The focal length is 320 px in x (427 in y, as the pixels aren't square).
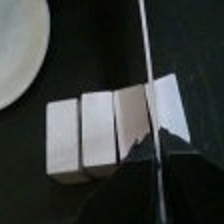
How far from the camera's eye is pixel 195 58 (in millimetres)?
249

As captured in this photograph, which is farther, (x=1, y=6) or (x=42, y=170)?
(x=1, y=6)

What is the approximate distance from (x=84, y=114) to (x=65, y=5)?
106 millimetres

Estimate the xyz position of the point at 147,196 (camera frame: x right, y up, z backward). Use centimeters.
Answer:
(1.0, -1.8, -8.8)

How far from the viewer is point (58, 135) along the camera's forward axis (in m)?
0.221

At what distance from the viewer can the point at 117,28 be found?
27.4 cm

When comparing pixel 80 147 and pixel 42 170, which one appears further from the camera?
pixel 42 170

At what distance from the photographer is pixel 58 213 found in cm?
24.5

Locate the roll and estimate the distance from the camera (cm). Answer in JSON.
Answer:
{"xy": [96, 131], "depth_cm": 21.5}

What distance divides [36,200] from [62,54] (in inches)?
3.73

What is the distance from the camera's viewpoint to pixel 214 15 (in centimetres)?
25.5

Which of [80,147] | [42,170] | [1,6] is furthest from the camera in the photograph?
[1,6]

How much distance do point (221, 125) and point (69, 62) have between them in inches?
5.22

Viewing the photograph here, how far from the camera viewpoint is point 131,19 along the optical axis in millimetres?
274

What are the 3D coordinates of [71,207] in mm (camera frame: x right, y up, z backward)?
(-31, -54, -244)

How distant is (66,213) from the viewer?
243 mm

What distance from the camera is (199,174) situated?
9.8 centimetres

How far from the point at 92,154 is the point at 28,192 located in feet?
0.235
